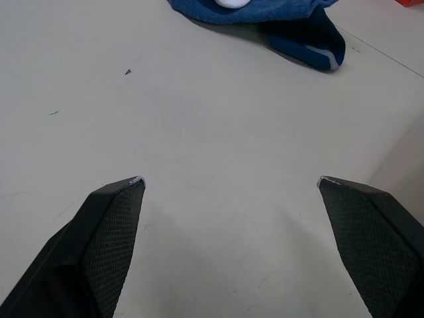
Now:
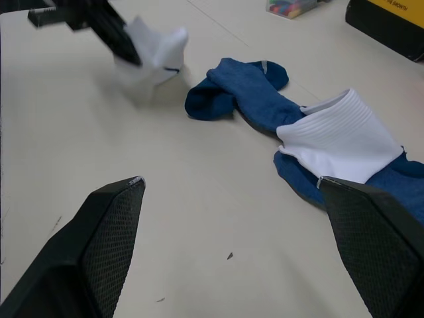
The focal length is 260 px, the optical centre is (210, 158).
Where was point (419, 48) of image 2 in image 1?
out of view
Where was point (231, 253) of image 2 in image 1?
[128, 69]
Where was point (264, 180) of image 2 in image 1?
[157, 13]
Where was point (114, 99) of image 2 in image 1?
out of view
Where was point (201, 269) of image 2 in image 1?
[96, 83]
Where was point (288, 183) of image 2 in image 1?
[183, 15]
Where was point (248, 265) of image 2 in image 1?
[148, 76]
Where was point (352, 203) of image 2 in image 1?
on the gripper
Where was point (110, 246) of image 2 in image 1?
on the gripper
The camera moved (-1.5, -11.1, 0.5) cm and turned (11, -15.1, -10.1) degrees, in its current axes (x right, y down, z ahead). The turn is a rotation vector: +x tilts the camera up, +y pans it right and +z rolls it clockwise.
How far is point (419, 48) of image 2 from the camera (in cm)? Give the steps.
Match in image 1: out of view, so can't triangulate
Estimated depth ~ 43.5 cm
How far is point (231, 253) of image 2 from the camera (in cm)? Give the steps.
Match in image 1: (128, 69)
Lens distortion: small
With the camera's turn undone = (128, 69) rotated by (-11, 15.1, 10.1) degrees = (212, 118)
Shift in y = 118 - 253 = -135 px
Pixels from centre = 118 - 158 = -40 px
Depth = (focal length * move down - pixels from centre * move ahead) / shift = (260 * (-11.1) - (-40) * 0.5) / (-135) = (-2886 - (-20)) / (-135) = -2866 / (-135) = 21.2 cm
